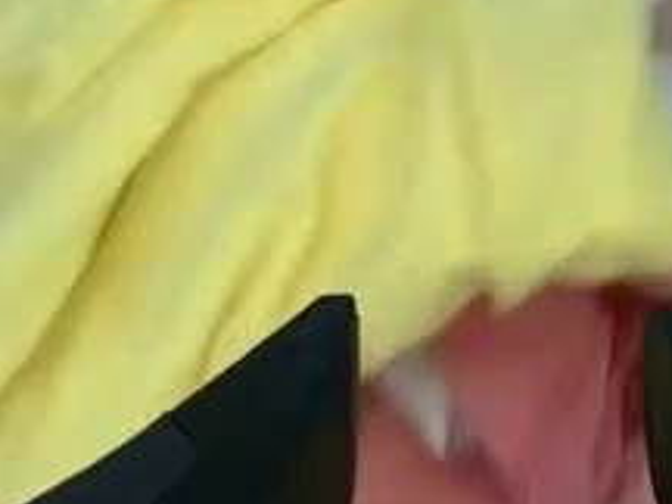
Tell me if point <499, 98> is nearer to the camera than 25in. yes
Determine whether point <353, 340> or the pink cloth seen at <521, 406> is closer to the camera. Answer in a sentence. Point <353, 340> and the pink cloth seen at <521, 406> differ in depth, and the closer of them is point <353, 340>.
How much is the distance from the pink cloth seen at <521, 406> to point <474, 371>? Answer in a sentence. Between the pink cloth seen at <521, 406> and point <474, 371>, the distance is 0.7in.
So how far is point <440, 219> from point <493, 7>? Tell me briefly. Straight-line distance, point <440, 219> to point <493, 7>: 2.8in.
